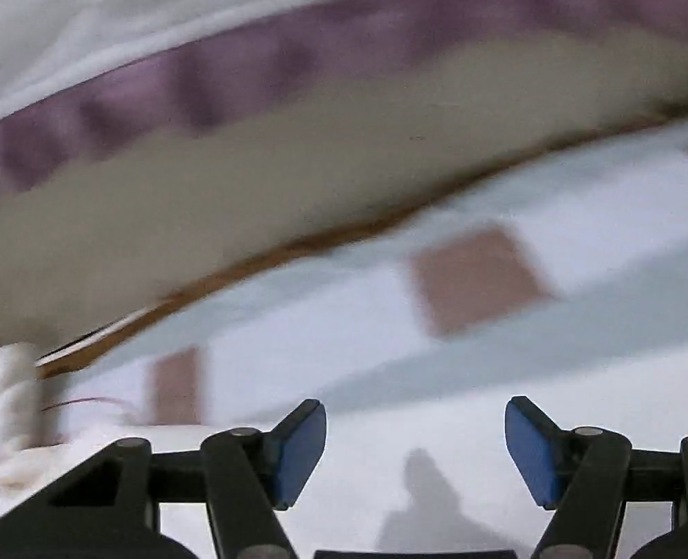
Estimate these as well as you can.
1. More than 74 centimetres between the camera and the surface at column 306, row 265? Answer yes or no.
No.
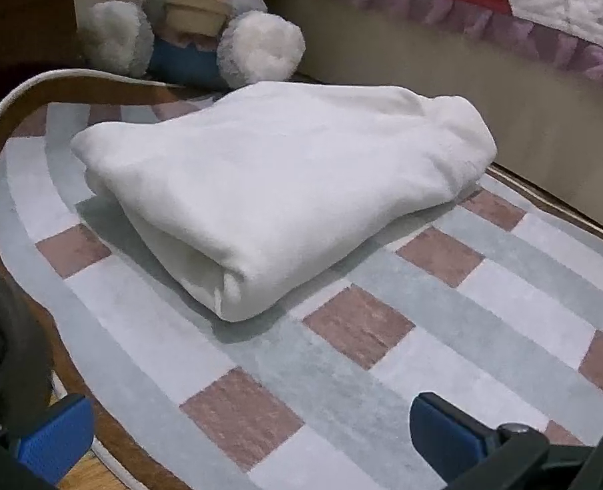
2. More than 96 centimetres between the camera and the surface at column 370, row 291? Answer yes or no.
No.
